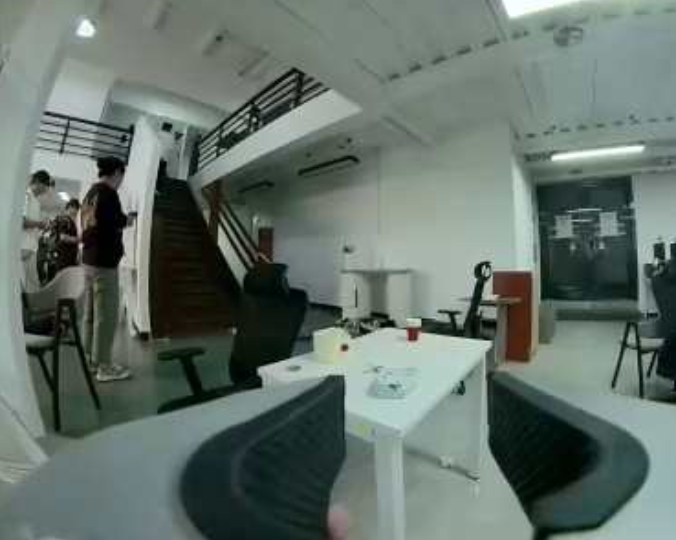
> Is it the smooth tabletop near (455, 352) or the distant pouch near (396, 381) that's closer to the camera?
the distant pouch
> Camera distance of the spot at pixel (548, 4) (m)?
Roughly 0.73 m from the viewpoint.
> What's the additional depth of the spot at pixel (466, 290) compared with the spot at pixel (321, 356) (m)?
The spot at pixel (466, 290) sits 1.94 m further back.
